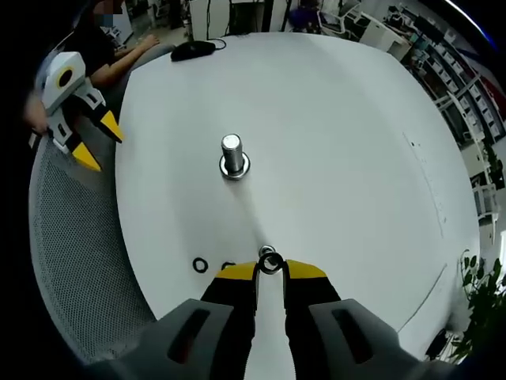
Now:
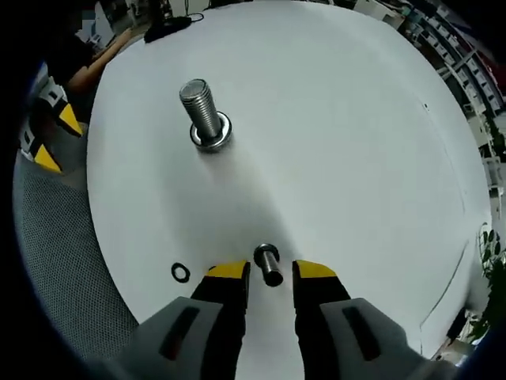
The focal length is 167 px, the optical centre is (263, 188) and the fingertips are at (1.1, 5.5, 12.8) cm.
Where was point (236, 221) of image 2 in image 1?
[248, 231]
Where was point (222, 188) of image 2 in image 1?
[240, 209]
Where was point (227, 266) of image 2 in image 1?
[238, 266]
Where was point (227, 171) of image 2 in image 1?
[244, 197]
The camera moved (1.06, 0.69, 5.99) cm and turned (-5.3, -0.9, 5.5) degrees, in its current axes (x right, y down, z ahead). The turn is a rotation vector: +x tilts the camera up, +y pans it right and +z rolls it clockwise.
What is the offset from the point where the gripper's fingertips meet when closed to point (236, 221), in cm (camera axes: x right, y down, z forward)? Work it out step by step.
In image 1: (248, 231)
Lens distortion: small
Corrected for the turn = (248, 231) rotated by (5.3, 0.9, -5.5) degrees = (254, 216)
Shift in x = 254 − 236 = 18 px
Pixels from centre = 254 − 263 = -9 px
Depth = (focal length × move right − pixels from centre × move ahead) ÷ shift = (167 × 1.06 − (-9) × 5.99) ÷ 18 = (177.02 − (-53.91)) ÷ 18 = 230.93 ÷ 18 = 12.8 cm
Right of the camera = (x − centre x) × depth ÷ focal length = (236 − 263) × 12.8 ÷ 167 = -2.1 cm
Down from the camera = (y − centre y) × depth ÷ focal length = (221 − 188) × 12.8 ÷ 167 = 2.5 cm
Offset = (right, down, depth) − fingertips = (-2.1, 2.5, 12.8) − (1.1, 5.5, 12.8) = (-3.2, -3.0, 0.0) cm
Between the fingers? no
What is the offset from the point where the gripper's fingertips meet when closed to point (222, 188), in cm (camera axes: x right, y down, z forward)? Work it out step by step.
In image 1: (240, 209)
Lens distortion: small
Corrected for the turn = (240, 209) rotated by (5.3, 0.9, -5.5) degrees = (244, 195)
Shift in x = 244 − 222 = 22 px
Pixels from centre = 244 − 263 = -19 px
Depth = (focal length × move right − pixels from centre × move ahead) ÷ shift = (167 × 1.06 − (-19) × 5.99) ÷ 22 = (177.02 − (-113.81)) ÷ 22 = 290.83 ÷ 22 = 13.2 cm
Right of the camera = (x − centre x) × depth ÷ focal length = (222 − 263) × 13.2 ÷ 167 = -3.2 cm
Down from the camera = (y − centre y) × depth ÷ focal length = (188 − 188) × 13.2 ÷ 167 = 0.0 cm
Offset = (right, down, depth) − fingertips = (-3.2, 0.0, 13.2) − (1.1, 5.5, 12.8) = (-4.3, -5.5, 0.4) cm
Between the fingers? no
